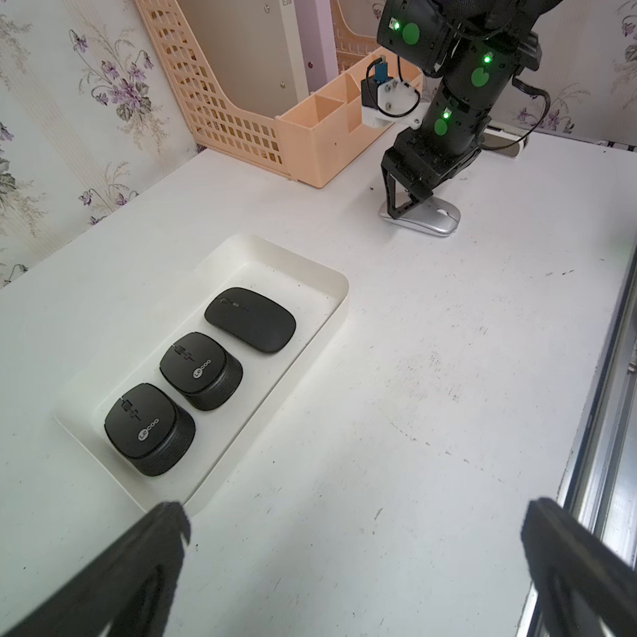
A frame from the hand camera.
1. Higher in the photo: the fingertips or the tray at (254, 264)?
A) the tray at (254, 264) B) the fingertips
A) the tray at (254, 264)
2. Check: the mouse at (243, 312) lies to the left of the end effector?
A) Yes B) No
A) Yes
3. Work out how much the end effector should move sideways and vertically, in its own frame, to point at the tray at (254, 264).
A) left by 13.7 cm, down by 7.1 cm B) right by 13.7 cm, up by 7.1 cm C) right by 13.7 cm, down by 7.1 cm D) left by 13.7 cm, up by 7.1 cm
A) left by 13.7 cm, down by 7.1 cm
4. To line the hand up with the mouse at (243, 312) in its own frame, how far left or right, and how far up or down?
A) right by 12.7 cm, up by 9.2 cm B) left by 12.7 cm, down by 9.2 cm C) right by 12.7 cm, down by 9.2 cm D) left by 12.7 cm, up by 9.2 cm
B) left by 12.7 cm, down by 9.2 cm
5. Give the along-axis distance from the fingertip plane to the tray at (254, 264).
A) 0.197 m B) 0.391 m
B) 0.391 m
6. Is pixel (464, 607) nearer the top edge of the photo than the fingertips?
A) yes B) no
B) no
